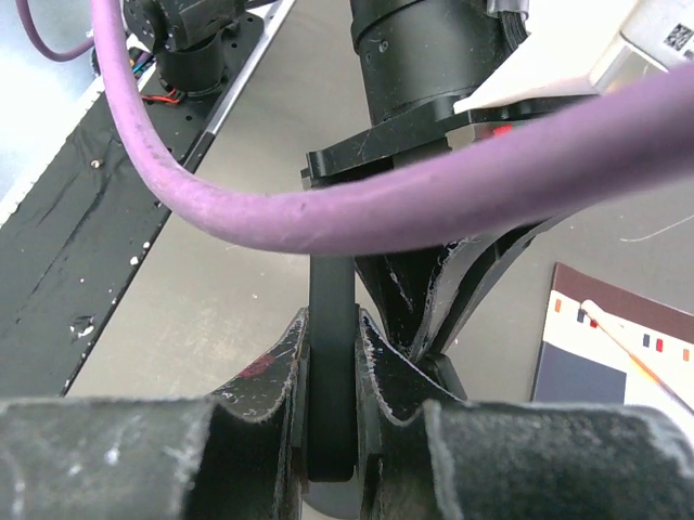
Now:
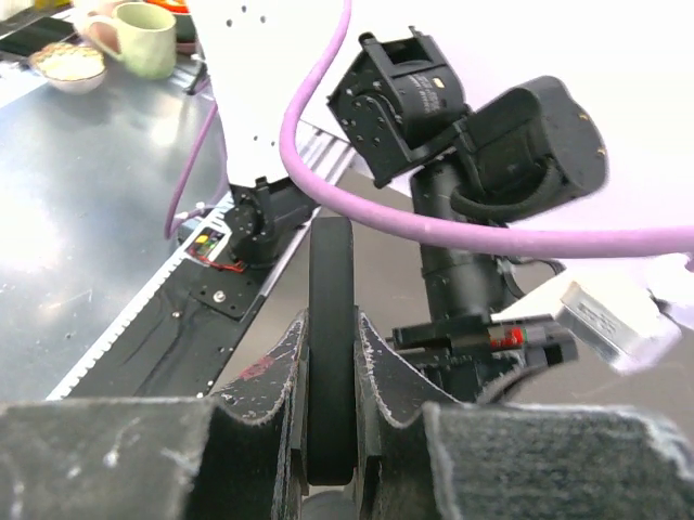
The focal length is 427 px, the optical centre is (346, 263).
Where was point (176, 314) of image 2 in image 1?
[95, 164]
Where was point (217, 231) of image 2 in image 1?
[146, 51]
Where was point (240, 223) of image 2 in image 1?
[140, 23]
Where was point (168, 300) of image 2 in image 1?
[85, 146]
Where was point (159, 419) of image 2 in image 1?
on the gripper
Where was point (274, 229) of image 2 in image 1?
[184, 26]
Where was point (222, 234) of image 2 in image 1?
[152, 55]
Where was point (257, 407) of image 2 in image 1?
on the gripper
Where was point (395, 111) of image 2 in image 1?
out of view
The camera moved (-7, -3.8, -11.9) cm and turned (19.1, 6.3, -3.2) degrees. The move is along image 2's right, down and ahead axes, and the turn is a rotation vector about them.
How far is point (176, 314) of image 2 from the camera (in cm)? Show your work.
In image 1: (95, 164)
Lens distortion: small
Corrected for the turn = (95, 164) rotated by (-19.1, -6.3, 3.2) degrees = (38, 291)
Disparity in x = 38 - 176 = -138 px
Pixels from centre = 38 - 346 = -308 px
Depth = (focal length * move right - pixels from centre * move ahead) / disparity = (427 * (-7) - (-308) * (-11.9)) / (-138) = (-2989 - 3665.2) / (-138) = -6654.2 / (-138) = 48.2 cm
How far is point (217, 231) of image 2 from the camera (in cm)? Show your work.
In image 1: (146, 51)
Lens distortion: small
Corrected for the turn = (146, 51) rotated by (-19.1, -6.3, 3.2) degrees = (118, 191)
Disparity in x = 118 - 217 = -99 px
Pixels from centre = 118 - 346 = -228 px
Depth = (focal length * move right - pixels from centre * move ahead) / disparity = (427 * (-7) - (-228) * (-11.9)) / (-99) = (-2989 - 2713.2) / (-99) = -5702.2 / (-99) = 57.6 cm
